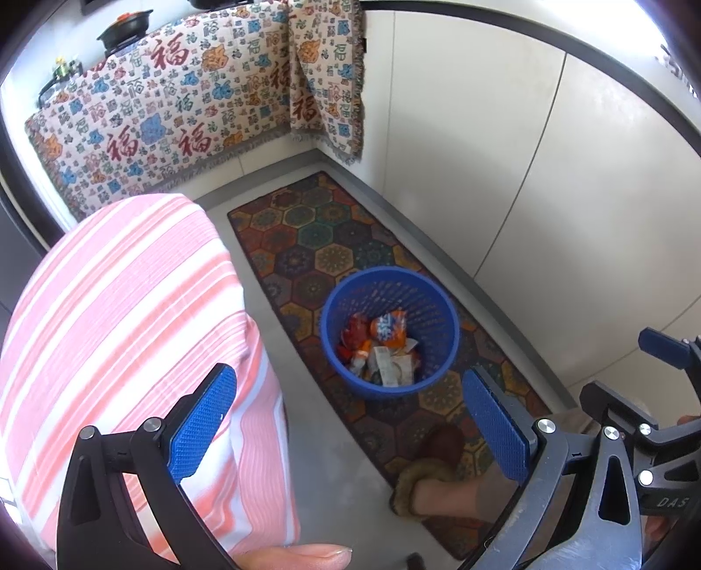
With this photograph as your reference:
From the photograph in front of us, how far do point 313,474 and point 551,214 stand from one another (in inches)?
28.12

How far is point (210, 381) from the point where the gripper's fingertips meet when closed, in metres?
0.07

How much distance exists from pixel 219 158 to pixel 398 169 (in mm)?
656

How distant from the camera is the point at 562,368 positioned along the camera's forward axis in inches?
16.18

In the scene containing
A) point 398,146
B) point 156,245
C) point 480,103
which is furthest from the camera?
point 398,146

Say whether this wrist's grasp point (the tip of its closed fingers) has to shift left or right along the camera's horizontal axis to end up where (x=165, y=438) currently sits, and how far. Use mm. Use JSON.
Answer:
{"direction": "left", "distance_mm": 52}

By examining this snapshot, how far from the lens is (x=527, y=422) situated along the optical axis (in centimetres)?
6.2

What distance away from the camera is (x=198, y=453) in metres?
0.07

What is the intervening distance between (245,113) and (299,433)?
1.02 m

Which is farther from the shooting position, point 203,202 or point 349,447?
point 203,202

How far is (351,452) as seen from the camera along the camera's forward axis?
1.742 ft

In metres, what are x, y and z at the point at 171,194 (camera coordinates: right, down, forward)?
(-0.305, -0.164, 0.372)

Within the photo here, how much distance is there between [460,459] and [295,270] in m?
0.70

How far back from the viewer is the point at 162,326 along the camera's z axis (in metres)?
0.23

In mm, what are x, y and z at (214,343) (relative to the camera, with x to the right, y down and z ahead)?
(-122, 48, 219)

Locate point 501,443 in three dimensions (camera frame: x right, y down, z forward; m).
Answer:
(0.049, 0.049, 0.066)

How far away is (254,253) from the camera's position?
0.88 metres

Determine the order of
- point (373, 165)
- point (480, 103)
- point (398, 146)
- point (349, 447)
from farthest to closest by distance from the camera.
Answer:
point (373, 165)
point (398, 146)
point (349, 447)
point (480, 103)

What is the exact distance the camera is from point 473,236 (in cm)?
60.2

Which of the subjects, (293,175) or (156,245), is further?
(293,175)

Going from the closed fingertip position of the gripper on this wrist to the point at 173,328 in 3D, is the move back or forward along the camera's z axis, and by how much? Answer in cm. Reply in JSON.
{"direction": "forward", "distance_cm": 9.4}

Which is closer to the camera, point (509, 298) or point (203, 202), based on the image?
point (509, 298)

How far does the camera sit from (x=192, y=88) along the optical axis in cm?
57.3

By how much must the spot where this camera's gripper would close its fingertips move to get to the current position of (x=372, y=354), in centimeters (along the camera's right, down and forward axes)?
(5.0, 10.3, 42.7)

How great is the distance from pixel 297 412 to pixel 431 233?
618 millimetres

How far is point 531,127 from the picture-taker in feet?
1.03

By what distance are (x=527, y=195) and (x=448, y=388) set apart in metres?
0.47
